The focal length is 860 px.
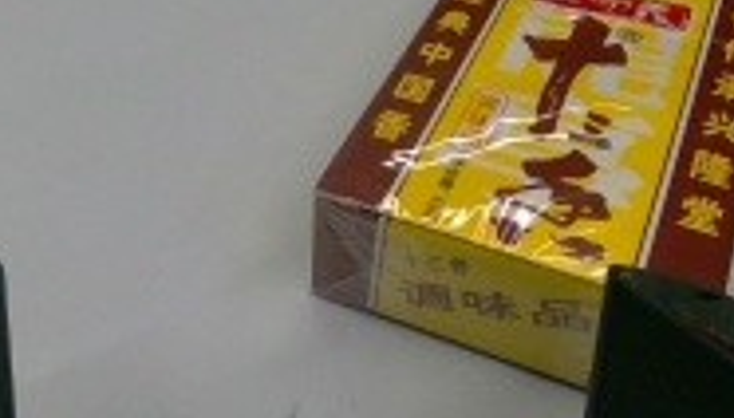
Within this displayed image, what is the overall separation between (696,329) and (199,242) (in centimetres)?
9.1

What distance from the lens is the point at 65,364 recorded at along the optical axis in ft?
0.433

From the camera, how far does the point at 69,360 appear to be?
133 mm

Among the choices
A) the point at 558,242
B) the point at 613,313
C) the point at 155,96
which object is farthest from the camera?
the point at 155,96

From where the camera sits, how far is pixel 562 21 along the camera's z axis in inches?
6.48

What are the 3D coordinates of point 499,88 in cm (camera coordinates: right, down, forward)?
(2.1, -2.0, 15.0)

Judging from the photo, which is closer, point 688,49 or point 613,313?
point 613,313

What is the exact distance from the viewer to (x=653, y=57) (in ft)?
0.519

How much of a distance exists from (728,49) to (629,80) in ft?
0.068

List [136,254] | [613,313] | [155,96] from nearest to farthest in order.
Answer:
[613,313] < [136,254] < [155,96]

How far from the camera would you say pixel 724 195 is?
13.6 cm

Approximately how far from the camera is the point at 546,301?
128 millimetres

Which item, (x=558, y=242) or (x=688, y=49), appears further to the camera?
(x=688, y=49)

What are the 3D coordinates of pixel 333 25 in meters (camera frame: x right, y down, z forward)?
(-0.009, -0.042, 0.203)

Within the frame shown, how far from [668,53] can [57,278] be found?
113 mm

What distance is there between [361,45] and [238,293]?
7.6cm

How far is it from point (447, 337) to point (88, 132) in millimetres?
85

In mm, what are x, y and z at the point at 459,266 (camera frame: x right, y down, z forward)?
(13, 9, 130)

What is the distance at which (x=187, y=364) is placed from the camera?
0.441 feet

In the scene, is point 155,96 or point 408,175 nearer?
point 408,175

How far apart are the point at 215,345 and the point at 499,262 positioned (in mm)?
47

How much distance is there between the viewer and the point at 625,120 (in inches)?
5.75

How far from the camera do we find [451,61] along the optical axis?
0.508ft
